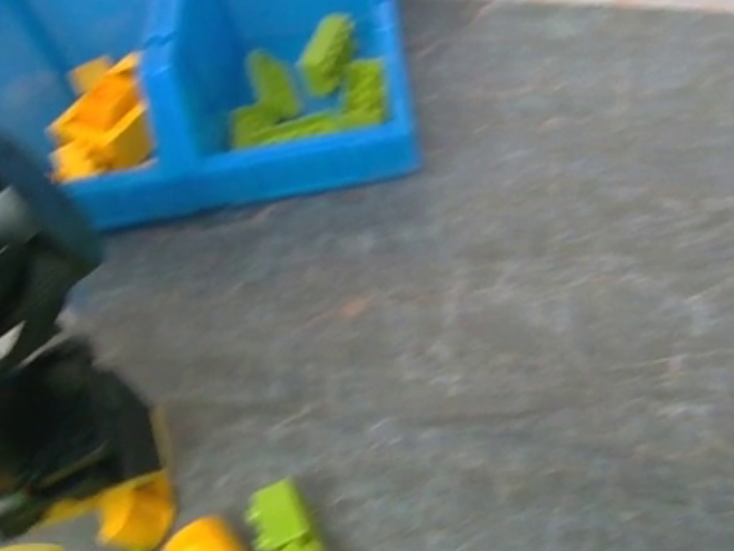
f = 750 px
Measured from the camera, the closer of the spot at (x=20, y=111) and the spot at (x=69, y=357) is the spot at (x=69, y=357).
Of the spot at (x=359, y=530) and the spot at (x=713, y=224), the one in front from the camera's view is the spot at (x=359, y=530).
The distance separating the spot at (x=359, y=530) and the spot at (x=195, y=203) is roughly 10.0 inches.
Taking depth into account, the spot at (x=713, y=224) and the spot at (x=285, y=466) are 11.9 inches apart.
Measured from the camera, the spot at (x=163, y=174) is 19.7 inches away.
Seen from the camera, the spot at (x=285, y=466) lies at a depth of 16.3 inches.
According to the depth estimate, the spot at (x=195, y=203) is 20.5 inches from the camera.
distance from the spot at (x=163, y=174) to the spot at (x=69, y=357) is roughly 7.6 inches
